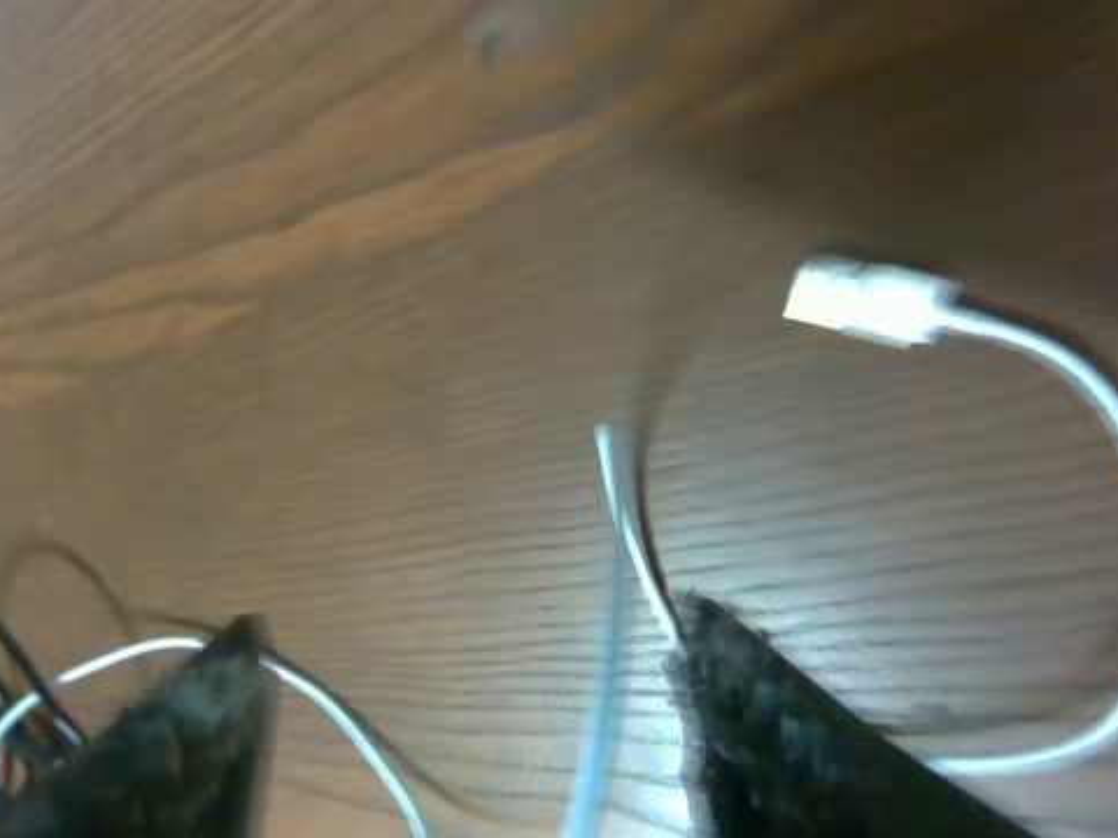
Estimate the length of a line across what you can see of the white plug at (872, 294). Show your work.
Actual size ≈ 1.5 cm
Opposite edges: (861, 337), (880, 265)
Apparent size = √((880 − 861)² + (337 − 265)²) = 74 px
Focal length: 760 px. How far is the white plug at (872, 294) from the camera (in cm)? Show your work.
Depth = focal length × actual size ÷ apparent size = 760 × 1.5 ÷ 74 = 15.4 cm
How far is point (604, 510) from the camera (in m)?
0.20
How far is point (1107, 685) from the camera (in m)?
0.15
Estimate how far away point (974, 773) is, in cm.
16.2
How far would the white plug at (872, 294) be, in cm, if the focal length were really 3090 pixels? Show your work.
Depth = focal length × actual size ÷ apparent size = 3090 × 1.5 ÷ 74 = 62.6 cm
